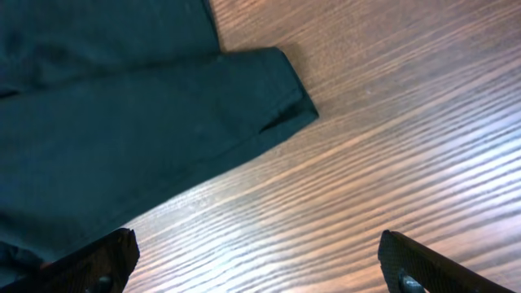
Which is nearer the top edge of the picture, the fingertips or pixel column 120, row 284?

the fingertips

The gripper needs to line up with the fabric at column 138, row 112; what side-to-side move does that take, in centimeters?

left 10.5

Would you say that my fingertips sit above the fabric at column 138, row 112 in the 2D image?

no

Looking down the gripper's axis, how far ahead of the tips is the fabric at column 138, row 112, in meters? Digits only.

0.148

